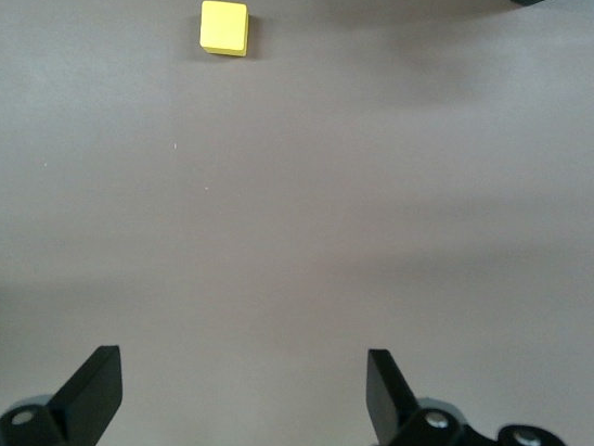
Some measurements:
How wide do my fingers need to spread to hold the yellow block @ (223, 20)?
I'd say 5.2 centimeters.
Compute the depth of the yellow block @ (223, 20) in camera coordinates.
About 47.0 centimeters from the camera.
